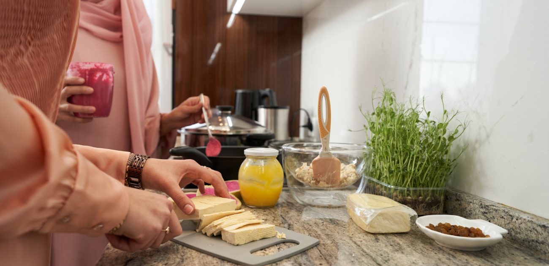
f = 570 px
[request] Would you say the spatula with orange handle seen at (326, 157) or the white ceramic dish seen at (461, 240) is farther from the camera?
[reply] spatula with orange handle
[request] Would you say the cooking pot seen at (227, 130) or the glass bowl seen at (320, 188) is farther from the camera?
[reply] cooking pot
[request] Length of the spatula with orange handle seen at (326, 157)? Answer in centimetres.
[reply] 22.1
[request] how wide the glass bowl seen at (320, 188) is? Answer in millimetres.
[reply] 193
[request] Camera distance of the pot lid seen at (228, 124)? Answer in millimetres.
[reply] 1939
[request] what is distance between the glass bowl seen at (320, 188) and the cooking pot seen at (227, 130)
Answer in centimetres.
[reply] 65.1
